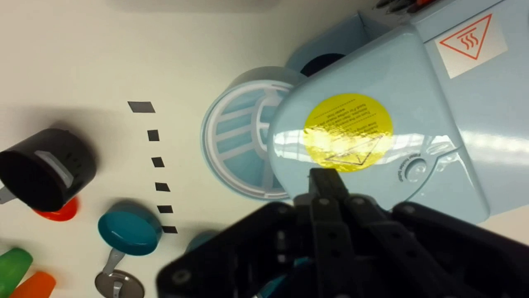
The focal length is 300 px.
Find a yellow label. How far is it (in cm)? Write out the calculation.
Pixel: (349, 131)
Endpoints: (303, 133), (393, 133)
Size in pixels = 393 - 303 = 90 px
Actual size: about 6.4 cm
Distance = focal length * actual size / size in pixels = 300 * 6.4 / 90 = 21.3 cm
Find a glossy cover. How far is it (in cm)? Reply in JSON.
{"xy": [413, 120], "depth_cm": 21.4}
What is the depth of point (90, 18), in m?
0.406
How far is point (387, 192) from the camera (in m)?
0.242
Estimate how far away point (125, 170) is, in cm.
52.2
